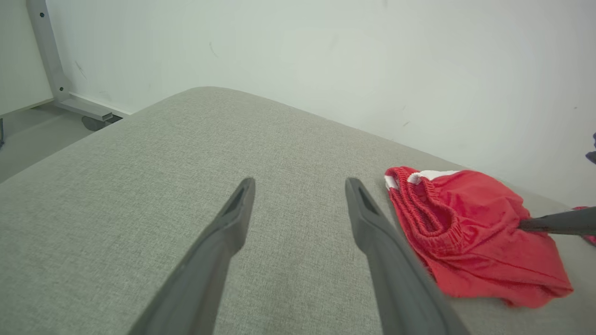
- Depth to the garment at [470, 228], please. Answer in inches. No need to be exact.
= 8
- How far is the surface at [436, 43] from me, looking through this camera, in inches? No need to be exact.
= 20
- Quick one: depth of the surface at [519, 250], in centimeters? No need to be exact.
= 19
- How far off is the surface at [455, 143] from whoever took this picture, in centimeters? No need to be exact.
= 60
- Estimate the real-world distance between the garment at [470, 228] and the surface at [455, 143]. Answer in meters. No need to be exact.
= 0.50
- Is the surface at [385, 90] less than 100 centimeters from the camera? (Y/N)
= Y
